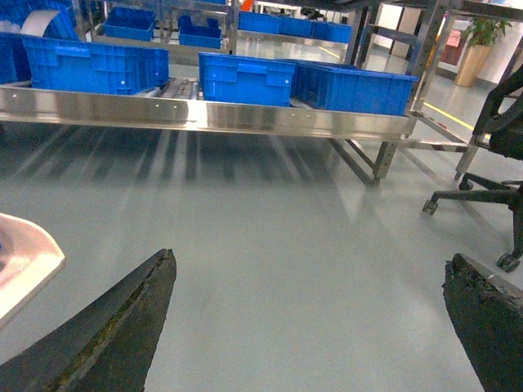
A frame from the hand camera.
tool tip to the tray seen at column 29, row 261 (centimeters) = 22.3
